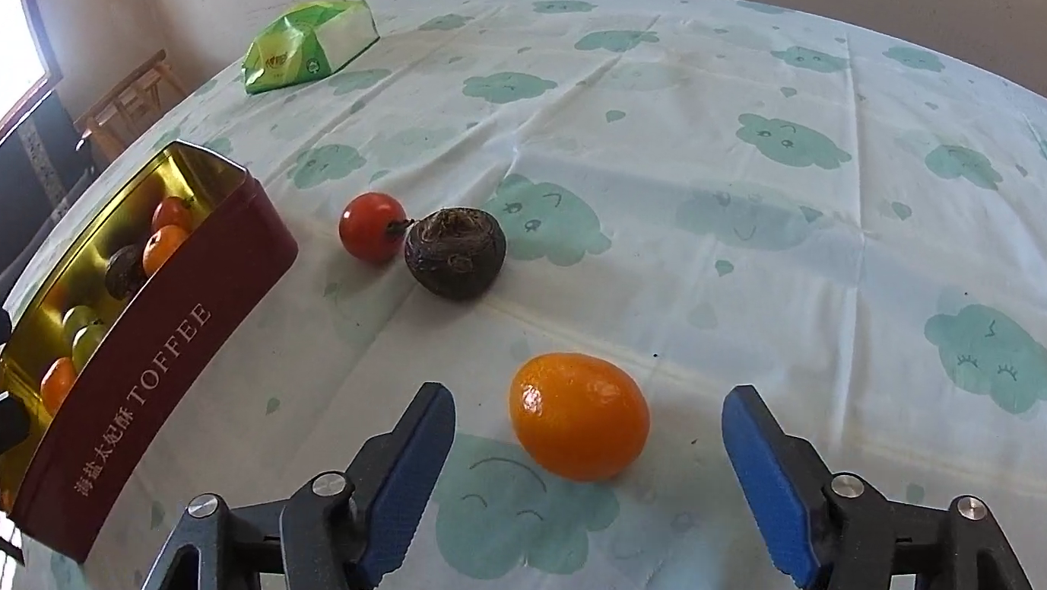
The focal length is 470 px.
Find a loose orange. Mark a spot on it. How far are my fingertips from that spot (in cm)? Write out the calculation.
Where the fingertips would meet: at (591, 395), depth ~ 12.9 cm
Loose orange: at (579, 416), depth ~ 11.3 cm
Ahead = object depth - fingertip depth = 11.3 - 12.9 = -1.6 cm
Right of the fingertips ~ -0.3 cm
Down from the fingertips ~ 0.1 cm
Total distance = sqrt(ahead**2 + right**2 + down**2) = sqrt((-1.6)**2 + (-0.3)**2 + 0.1**2) = 1.6 cm
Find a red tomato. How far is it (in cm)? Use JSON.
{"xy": [372, 228], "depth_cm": 18.1}
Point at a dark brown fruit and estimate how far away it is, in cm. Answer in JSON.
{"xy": [454, 252], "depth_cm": 16.6}
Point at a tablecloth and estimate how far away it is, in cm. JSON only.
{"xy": [737, 224], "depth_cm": 19.1}
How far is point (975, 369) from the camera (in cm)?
13.1
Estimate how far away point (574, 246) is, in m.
0.192
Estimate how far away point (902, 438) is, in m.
0.121
